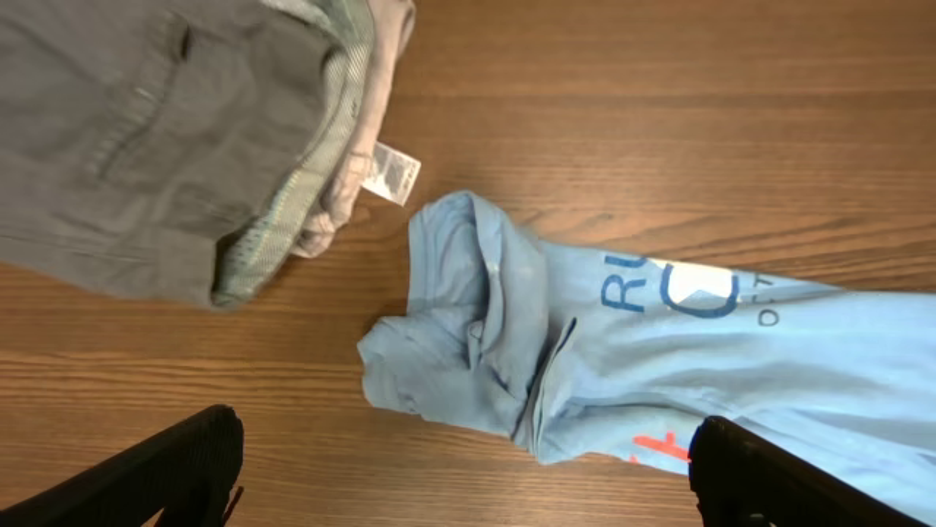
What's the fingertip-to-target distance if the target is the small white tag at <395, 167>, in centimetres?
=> 29.6 centimetres
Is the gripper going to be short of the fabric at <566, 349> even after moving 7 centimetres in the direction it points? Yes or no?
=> Yes
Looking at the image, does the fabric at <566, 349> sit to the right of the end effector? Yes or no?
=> Yes
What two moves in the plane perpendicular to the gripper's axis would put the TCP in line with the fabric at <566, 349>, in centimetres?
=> Right: 5.9 centimetres; down: 10.0 centimetres
